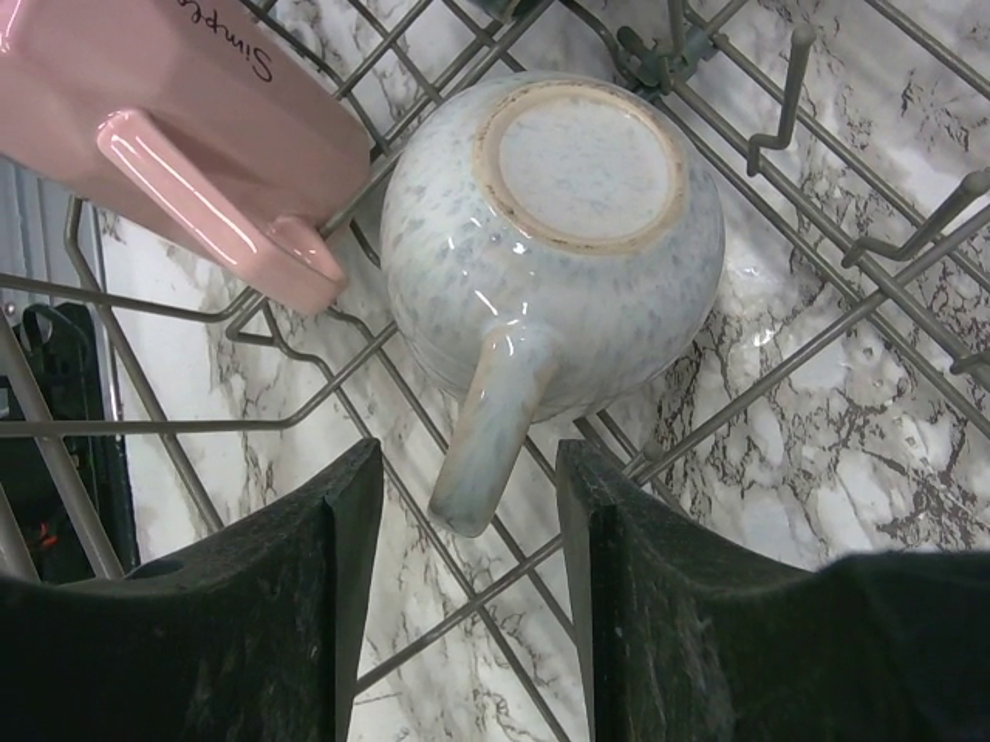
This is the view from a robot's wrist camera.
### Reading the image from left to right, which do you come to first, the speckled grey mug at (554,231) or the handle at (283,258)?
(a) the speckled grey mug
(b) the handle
(b)

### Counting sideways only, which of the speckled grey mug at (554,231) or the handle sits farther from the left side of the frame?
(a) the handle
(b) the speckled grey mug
(b)

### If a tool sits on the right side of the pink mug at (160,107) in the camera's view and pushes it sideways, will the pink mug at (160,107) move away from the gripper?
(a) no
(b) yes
(b)

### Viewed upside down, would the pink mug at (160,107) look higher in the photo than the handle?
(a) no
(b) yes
(a)

